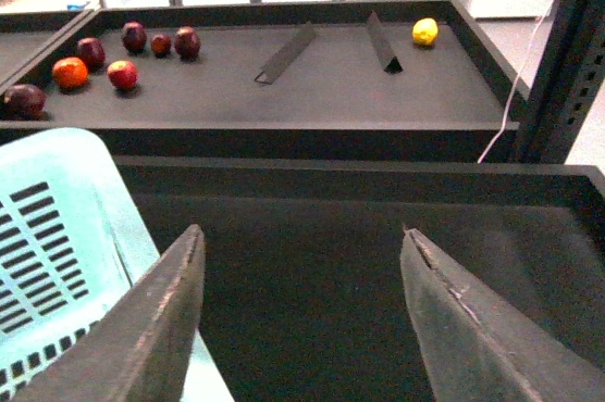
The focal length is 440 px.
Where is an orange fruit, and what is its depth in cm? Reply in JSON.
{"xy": [71, 73], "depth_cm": 111.2}
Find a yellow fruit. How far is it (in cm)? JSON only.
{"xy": [423, 30], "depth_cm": 118.9}
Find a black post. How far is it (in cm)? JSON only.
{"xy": [573, 44], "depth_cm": 60.7}
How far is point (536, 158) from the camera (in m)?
0.702
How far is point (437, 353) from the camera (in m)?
0.083
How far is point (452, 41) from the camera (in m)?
1.216
